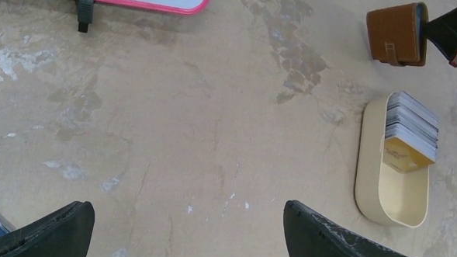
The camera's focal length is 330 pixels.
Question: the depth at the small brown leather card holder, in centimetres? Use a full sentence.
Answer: The distance between the camera and the small brown leather card holder comes out to 43.2cm.

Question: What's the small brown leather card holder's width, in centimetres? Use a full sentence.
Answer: Width-wise, the small brown leather card holder comes in at 7.3cm.

